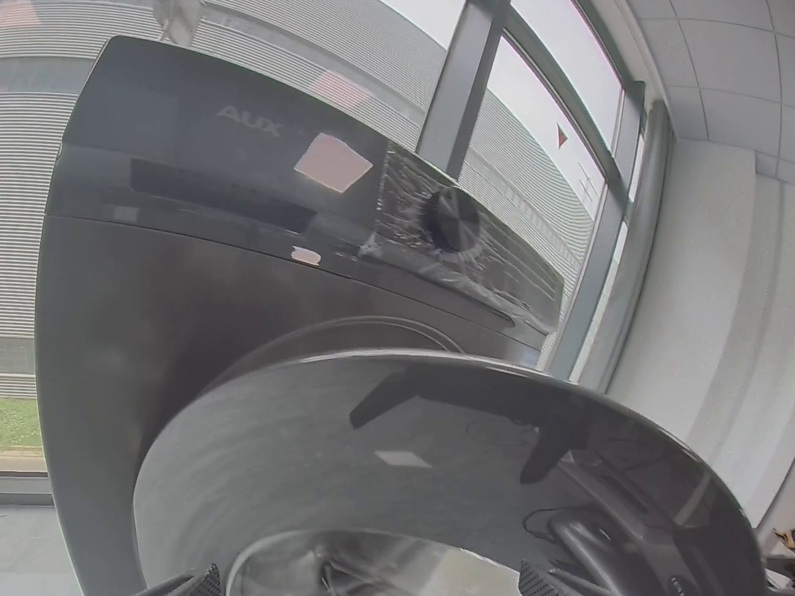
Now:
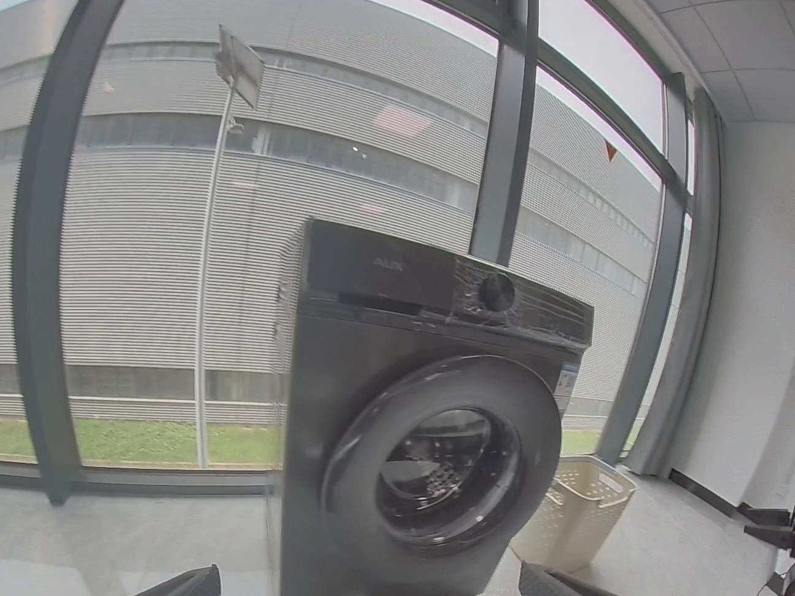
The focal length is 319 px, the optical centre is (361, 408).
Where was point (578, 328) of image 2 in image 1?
[548, 304]
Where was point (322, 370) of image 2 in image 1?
[97, 332]
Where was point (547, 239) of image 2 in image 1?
hidden
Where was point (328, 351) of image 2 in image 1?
[106, 290]
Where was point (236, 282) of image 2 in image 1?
hidden
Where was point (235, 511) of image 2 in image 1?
hidden
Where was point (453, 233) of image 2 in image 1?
hidden
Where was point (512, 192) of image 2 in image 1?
[456, 152]
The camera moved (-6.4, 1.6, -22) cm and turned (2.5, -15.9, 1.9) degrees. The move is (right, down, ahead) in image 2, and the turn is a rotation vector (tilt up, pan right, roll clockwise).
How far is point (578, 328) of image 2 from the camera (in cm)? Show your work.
Same point in image 1: (548, 304)
Lens distortion: too large to triangulate
Depth ≈ 54.0 cm
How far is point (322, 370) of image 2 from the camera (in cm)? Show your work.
Same point in image 1: (97, 332)
Lens distortion: too large to triangulate
Depth ≈ 42.3 cm
